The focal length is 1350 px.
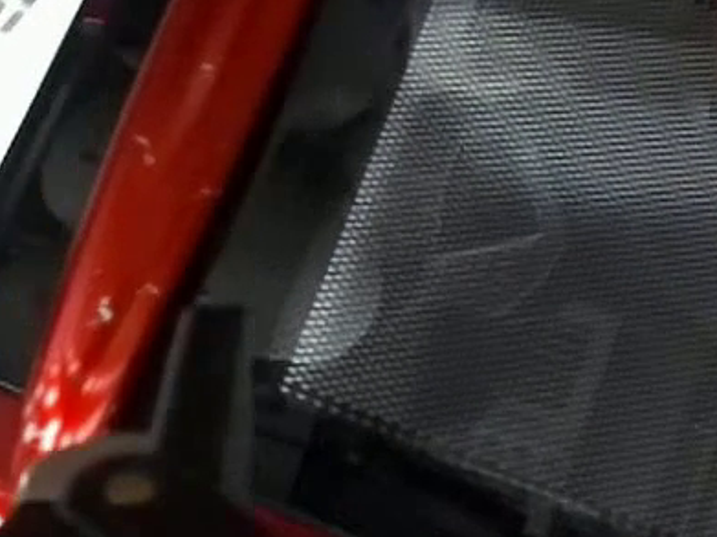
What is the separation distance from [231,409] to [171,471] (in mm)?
14

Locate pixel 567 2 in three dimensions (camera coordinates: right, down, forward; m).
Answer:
(0.055, -0.070, 0.351)

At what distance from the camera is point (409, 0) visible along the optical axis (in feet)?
1.130

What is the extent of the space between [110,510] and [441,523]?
219 millimetres

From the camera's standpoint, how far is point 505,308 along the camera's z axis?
0.337 m

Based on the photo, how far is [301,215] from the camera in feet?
1.085

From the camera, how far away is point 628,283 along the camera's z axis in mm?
343

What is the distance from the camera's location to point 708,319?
34.3 cm

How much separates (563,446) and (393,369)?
0.046 m

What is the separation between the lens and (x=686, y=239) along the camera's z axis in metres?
0.347

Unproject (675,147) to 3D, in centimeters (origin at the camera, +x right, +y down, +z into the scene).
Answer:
(8.3, -3.2, 35.0)

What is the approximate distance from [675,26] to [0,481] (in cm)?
20.4

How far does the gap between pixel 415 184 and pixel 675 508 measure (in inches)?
4.03

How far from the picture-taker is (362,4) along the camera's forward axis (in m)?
0.341

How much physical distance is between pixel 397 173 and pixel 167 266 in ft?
0.266

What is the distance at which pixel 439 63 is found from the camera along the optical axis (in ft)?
1.126

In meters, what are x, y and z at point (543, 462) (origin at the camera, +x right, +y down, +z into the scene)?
(0.045, 0.047, 0.331)

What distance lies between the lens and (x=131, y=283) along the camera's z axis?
0.275 m
